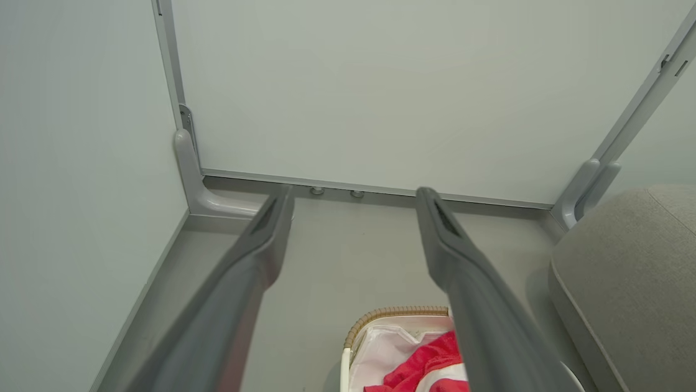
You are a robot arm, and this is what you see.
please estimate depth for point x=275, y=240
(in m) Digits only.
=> 0.082
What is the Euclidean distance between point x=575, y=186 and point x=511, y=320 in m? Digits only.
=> 0.919
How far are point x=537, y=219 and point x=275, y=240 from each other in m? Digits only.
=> 1.002
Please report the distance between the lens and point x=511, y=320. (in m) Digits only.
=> 0.062
